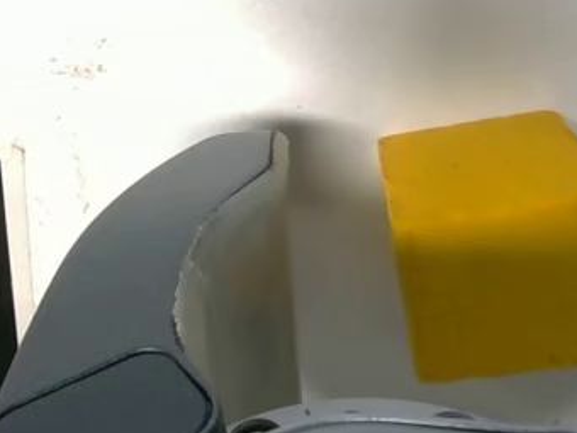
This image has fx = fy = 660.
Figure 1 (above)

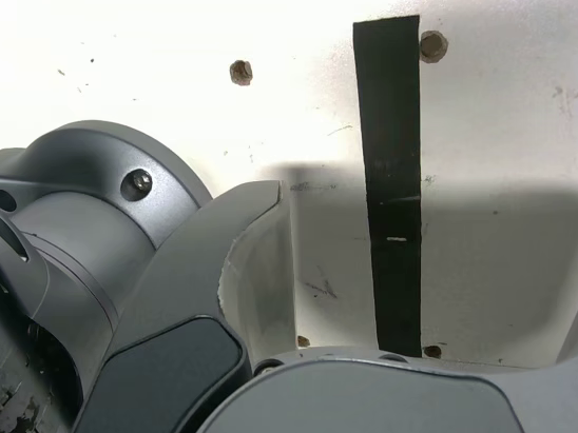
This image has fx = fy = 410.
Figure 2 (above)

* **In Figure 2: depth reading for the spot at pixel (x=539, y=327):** 0.17 m
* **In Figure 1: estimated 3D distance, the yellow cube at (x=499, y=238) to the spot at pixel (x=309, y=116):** 0.05 m
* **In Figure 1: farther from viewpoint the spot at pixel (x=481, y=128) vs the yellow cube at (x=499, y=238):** the spot at pixel (x=481, y=128)
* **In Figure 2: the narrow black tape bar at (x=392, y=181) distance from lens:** 0.15 m
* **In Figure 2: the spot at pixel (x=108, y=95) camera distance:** 0.17 m
